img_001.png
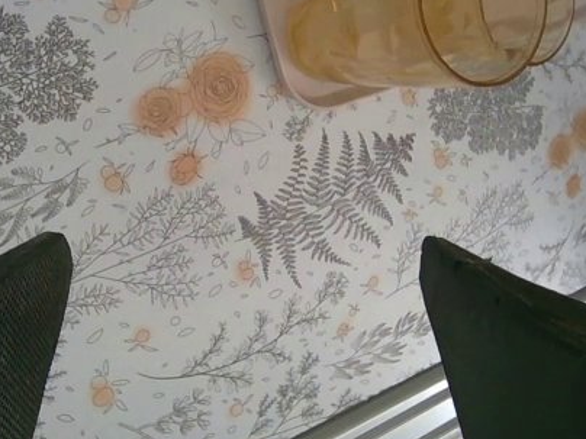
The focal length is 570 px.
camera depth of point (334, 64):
334 mm.
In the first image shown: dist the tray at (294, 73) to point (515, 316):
297 mm.
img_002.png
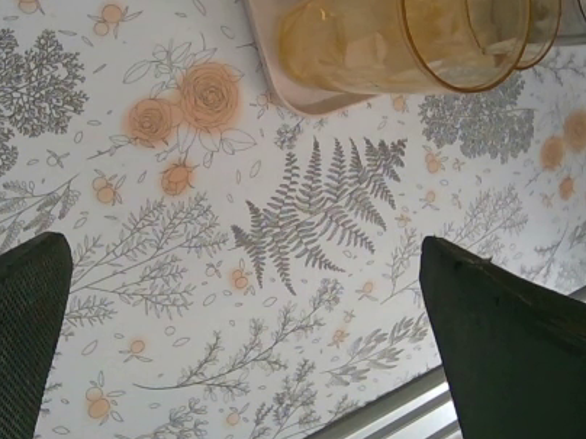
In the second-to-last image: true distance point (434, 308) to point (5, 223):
252 mm.
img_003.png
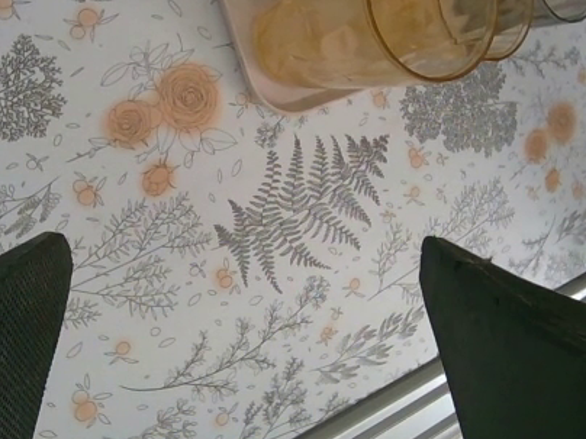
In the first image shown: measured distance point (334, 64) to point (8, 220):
207 mm.
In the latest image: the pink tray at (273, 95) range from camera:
383 mm.
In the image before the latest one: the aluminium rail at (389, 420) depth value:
468 mm.
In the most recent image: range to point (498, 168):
507 mm.
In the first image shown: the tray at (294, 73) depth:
373 mm.
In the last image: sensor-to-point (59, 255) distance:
135 mm.
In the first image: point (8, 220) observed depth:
304 mm.
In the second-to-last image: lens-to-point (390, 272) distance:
450 mm.
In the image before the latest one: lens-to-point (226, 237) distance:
376 mm.
